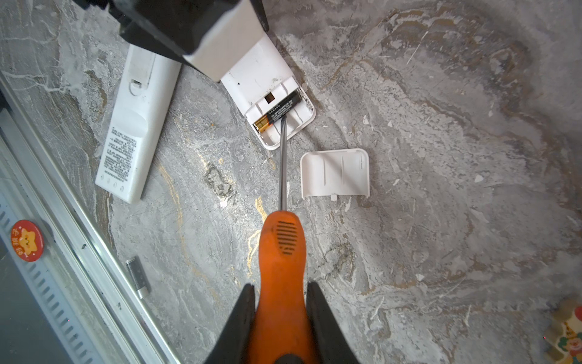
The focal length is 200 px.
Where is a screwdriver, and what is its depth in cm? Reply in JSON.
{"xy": [282, 342], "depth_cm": 6.5}
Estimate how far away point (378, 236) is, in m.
0.17
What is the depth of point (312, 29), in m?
0.17
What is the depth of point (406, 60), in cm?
16.3
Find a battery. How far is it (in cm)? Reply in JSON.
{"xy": [132, 263], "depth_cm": 22.9}
